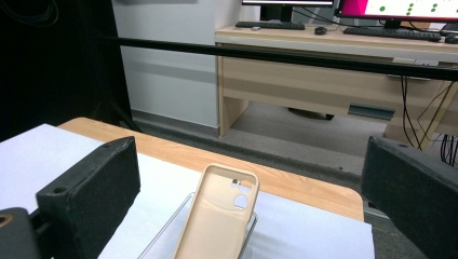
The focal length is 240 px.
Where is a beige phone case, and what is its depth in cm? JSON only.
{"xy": [228, 188], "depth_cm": 31.9}
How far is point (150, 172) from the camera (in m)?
0.48
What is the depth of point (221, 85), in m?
1.57
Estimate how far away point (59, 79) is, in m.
1.40
